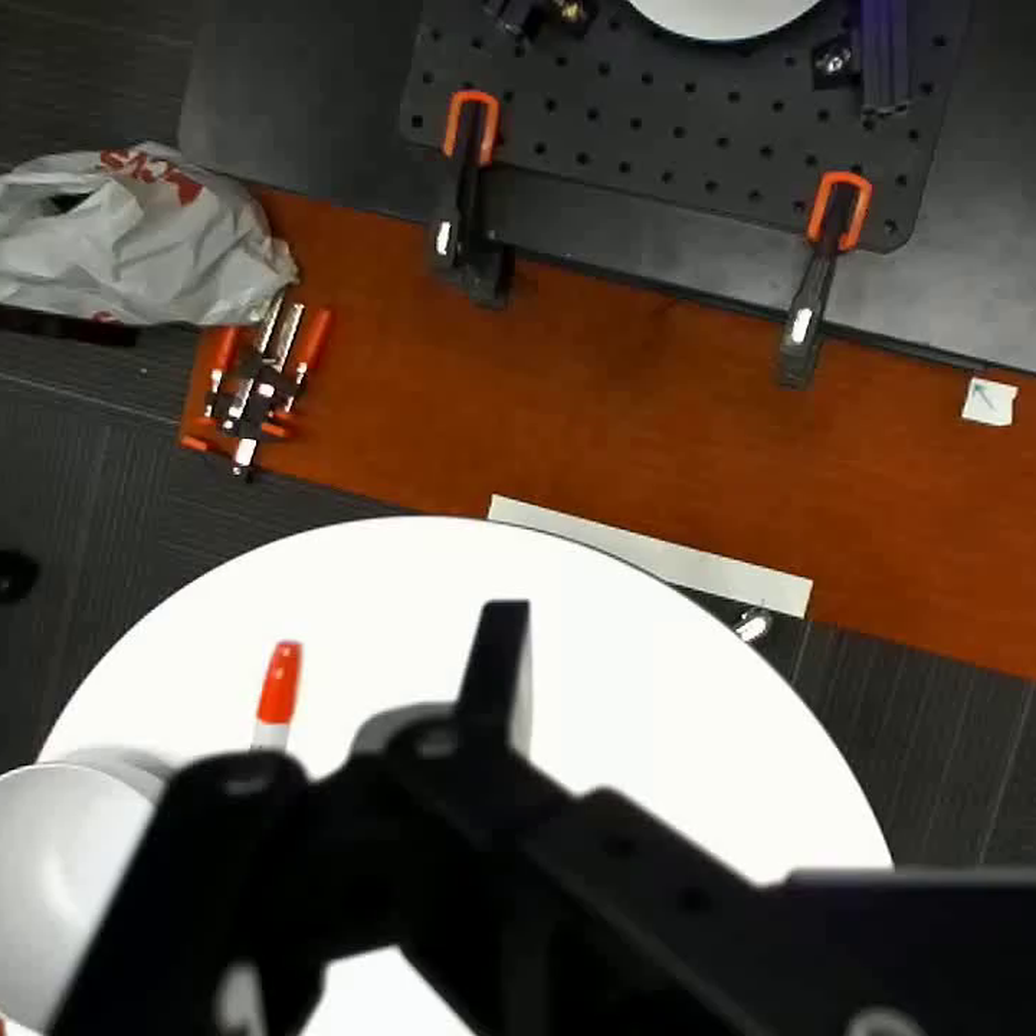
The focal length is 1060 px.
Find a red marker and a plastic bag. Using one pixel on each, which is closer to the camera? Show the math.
Red marker: pixel (284, 664), depth ≈ 67.5 cm
Plastic bag: pixel (111, 235), depth ≈ 141.2 cm
Compare the depths: 67.5 < 141.2
Closer to the camera: red marker
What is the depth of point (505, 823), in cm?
9.6
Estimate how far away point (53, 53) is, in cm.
161.3
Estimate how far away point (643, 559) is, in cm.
157.0
